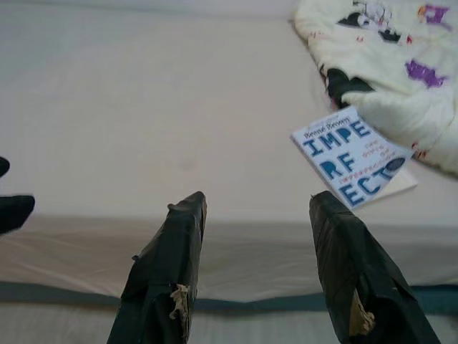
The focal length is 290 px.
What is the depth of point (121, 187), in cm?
47.8
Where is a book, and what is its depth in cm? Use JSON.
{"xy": [358, 163], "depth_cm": 51.0}
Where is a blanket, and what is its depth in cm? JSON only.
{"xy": [385, 56], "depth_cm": 72.2}
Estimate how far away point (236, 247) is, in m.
0.481
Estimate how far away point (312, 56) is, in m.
0.795
